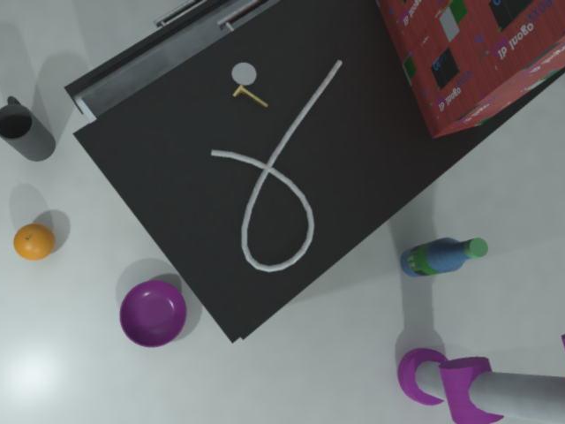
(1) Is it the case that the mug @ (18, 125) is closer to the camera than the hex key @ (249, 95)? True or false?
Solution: false
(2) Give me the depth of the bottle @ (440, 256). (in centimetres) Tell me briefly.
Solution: I'd say 78.2 cm.
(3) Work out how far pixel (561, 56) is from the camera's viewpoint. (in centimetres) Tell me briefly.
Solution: Around 33.0 cm.
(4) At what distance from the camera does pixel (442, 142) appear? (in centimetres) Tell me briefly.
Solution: The camera is 46.1 cm from pixel (442, 142).
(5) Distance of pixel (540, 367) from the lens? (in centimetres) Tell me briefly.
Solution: The camera is 93.1 cm from pixel (540, 367).
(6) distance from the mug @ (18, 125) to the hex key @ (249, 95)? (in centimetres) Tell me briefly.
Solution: ~60.4 cm
